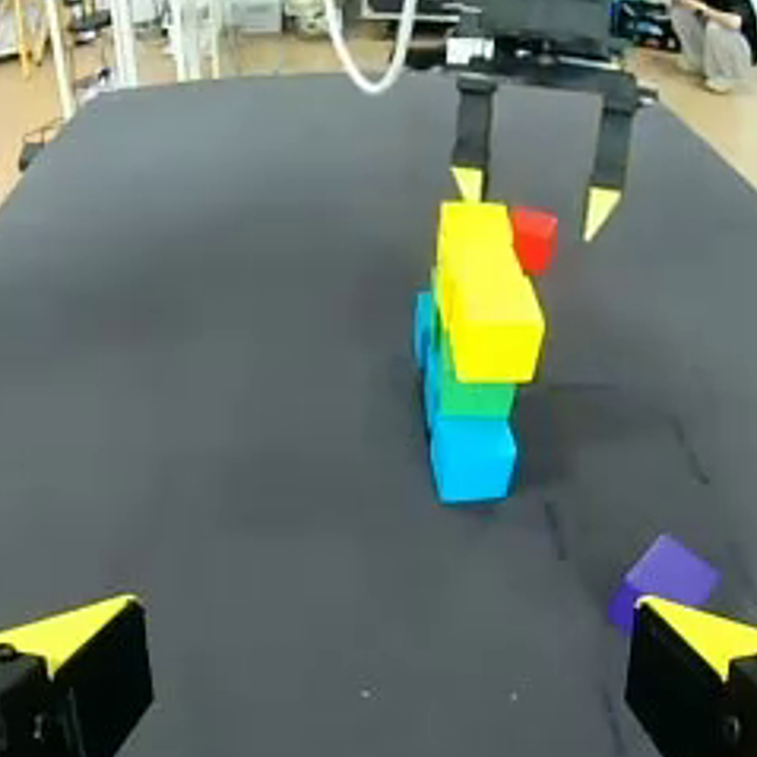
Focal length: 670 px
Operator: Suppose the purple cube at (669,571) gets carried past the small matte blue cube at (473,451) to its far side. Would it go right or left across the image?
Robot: left
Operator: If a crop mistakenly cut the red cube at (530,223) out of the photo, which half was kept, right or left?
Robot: left
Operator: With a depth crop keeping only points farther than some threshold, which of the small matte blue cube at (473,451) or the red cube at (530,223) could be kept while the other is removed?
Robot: the red cube
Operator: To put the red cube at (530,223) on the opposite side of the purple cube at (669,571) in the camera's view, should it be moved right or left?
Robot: right
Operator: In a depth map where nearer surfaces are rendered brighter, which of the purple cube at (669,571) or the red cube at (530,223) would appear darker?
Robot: the red cube
